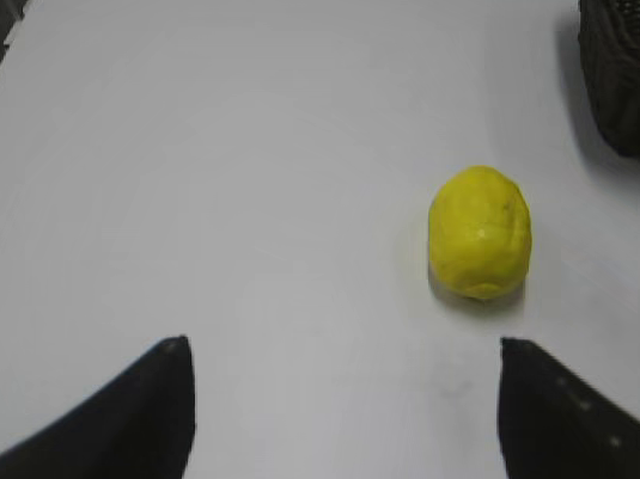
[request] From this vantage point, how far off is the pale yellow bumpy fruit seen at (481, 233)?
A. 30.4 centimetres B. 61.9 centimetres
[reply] A.
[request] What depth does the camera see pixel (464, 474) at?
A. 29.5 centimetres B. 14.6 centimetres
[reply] A.
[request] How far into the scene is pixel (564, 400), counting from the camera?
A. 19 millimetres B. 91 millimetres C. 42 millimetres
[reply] B.
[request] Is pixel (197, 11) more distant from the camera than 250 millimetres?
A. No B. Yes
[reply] B.
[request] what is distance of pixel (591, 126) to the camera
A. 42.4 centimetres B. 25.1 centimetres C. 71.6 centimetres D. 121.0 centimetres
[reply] A.
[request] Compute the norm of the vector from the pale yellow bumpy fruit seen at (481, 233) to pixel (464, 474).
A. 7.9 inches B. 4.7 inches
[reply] B.
